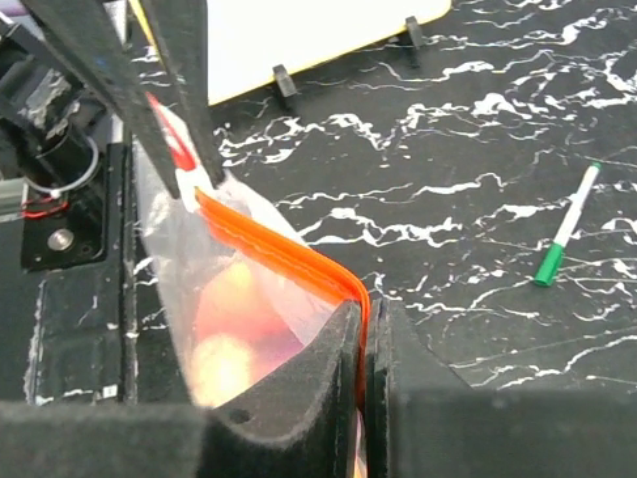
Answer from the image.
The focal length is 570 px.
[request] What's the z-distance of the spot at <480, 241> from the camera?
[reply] 0.49 m
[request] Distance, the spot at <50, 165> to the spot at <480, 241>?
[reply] 0.37 m
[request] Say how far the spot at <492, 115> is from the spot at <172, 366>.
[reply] 0.37 m
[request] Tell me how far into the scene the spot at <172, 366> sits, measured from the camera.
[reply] 0.46 m
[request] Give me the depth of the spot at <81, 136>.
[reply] 0.53 m
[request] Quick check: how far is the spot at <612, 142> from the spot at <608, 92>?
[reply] 0.06 m
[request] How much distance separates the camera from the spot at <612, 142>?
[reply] 0.52 m
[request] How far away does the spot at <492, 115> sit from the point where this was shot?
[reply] 0.55 m
